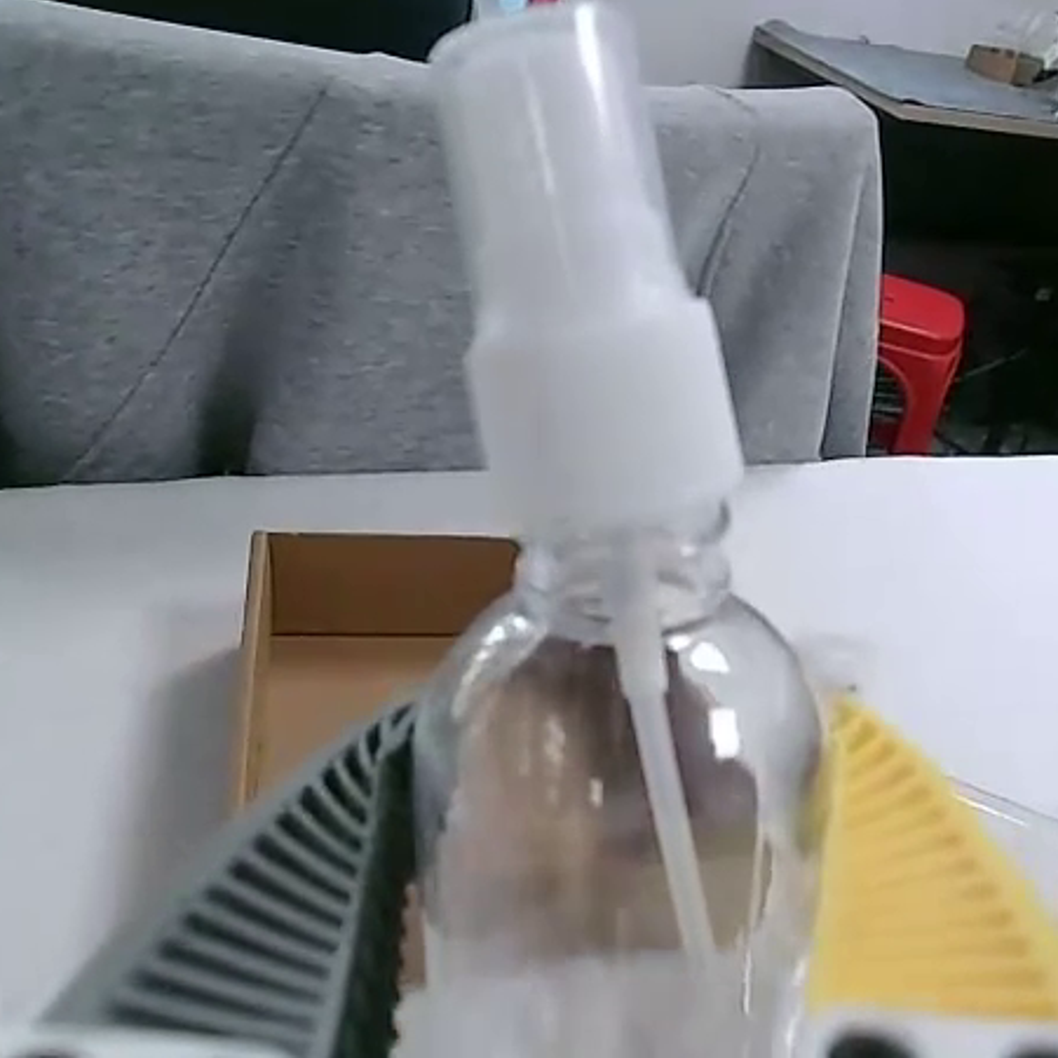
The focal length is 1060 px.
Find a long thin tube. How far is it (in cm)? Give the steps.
Pixel: (636, 618)
Edges: (626, 558), (690, 956)
Size in the image = √((690 − 626)² + (956 − 558)²) = 403 px
True size ≈ 3.8 cm
Distance = focal length × true size / size in the image = 1060 × 3.8 / 403 = 10.0 cm
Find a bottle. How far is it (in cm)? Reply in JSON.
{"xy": [620, 730], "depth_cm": 9.7}
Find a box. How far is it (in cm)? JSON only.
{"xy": [1012, 66], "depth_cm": 208.8}
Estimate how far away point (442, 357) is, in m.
0.547
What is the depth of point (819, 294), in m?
0.594
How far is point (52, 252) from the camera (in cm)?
47.8
